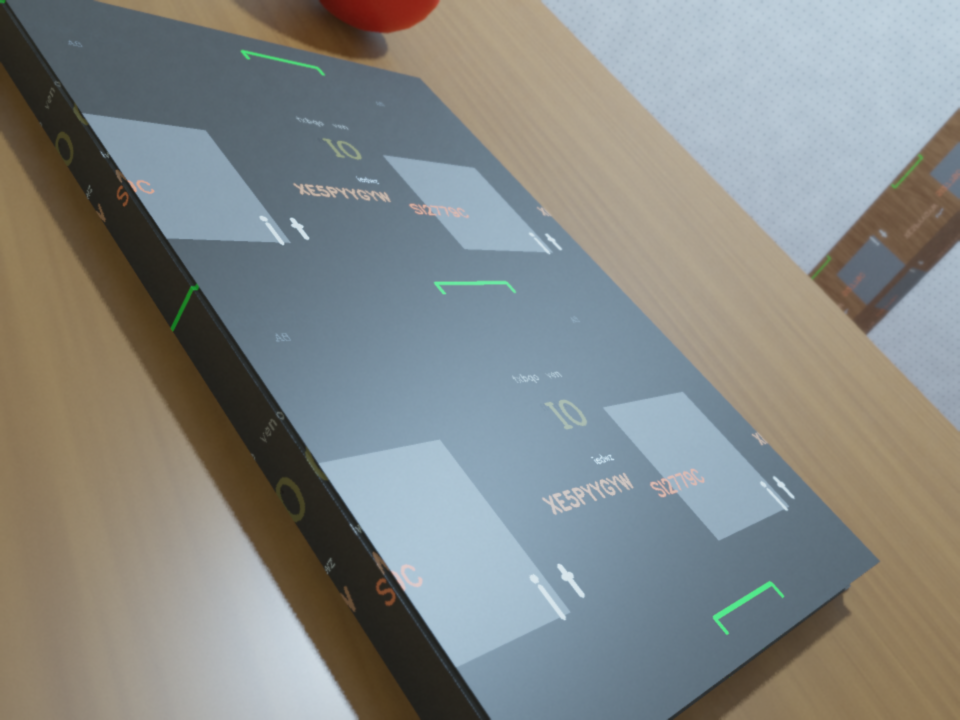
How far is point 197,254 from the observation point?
20.3cm

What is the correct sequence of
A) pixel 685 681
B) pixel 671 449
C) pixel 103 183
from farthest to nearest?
pixel 671 449 → pixel 103 183 → pixel 685 681

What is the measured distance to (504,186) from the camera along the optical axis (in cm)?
33.3

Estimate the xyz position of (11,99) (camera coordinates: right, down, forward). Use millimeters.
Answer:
(-116, -64, 233)

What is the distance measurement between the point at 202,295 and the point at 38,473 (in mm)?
53

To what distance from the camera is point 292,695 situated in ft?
0.495

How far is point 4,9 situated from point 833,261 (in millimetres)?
1511

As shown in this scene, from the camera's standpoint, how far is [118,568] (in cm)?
15.1

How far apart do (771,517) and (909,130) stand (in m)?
2.991

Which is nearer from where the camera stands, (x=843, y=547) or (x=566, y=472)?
(x=566, y=472)

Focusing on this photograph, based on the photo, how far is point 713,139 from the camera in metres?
2.999

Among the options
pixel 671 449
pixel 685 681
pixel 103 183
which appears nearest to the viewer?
pixel 685 681

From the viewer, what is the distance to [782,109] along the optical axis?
2.918 meters

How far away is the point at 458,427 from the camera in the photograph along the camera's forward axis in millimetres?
208

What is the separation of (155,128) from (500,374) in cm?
10.5

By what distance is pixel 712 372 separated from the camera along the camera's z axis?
0.343 metres

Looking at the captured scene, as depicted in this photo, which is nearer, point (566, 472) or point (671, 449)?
point (566, 472)

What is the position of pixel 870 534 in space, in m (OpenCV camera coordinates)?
(0.130, 0.058, 0.313)

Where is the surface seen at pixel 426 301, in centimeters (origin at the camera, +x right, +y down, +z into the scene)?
(-1.4, -1.5, 24.2)

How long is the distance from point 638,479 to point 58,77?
0.171 metres

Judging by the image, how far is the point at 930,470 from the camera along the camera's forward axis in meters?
0.391

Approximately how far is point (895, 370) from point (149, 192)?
0.387 metres
